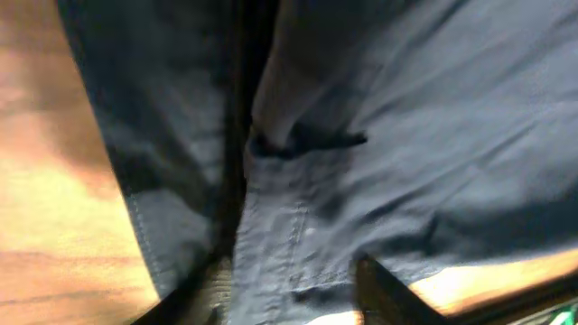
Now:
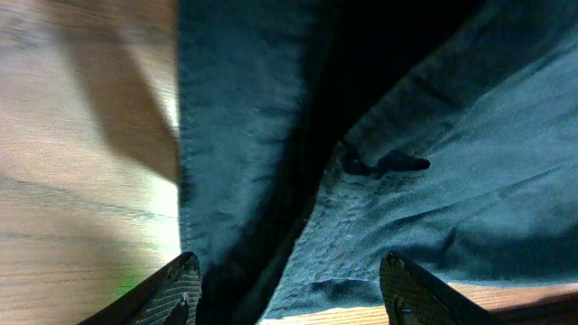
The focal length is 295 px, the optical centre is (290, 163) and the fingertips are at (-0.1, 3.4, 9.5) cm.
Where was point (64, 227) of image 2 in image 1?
[46, 287]
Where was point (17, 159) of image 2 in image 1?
out of view
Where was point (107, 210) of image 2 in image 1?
[82, 264]
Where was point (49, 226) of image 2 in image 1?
[31, 289]
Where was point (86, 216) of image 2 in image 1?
[64, 273]
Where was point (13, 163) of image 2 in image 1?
out of view
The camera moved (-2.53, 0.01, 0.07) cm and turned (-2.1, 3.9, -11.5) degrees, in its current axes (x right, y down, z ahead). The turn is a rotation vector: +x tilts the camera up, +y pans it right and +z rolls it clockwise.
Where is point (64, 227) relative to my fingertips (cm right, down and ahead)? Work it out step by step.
Match in image 1: (46, 287)
Lens distortion: small
Without the rotation = (46, 287) rotated by (2.1, -3.9, 11.5) degrees = (-7, 227)
Shift in x = -7 − 64 = -71 px
Pixels from centre = -7 − 290 = -297 px
Depth = (focal length × move right − pixels from centre × move ahead) / shift = (295 × (-2.53) − (-297) × 0.07) / (-71) = (-746.35 − (-20.79)) / (-71) = -725.56 / (-71) = 10.2 cm
Right of the camera ≈ -8.0 cm
Down from the camera ≈ 2.3 cm
From the fingertips = (right, down, depth) − fingertips = (-8.0, 2.3, 10.2) − (-0.1, 3.4, 9.5) = (-7.9, -1.1, 0.7) cm
Would closing now pinch that exact spot? no
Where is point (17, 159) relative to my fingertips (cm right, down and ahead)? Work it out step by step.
Match in image 1: out of view, so can't triangulate
Depth by eye ≈ 8.4 cm
Right of the camera ≈ -8.0 cm
Down from the camera ≈ -0.1 cm
From the fingertips = (right, down, depth) − fingertips = (-8.0, -0.1, 8.4) − (-0.1, 3.4, 9.5) = (-7.9, -3.5, -1.1) cm
Would closing now pinch that exact spot? no
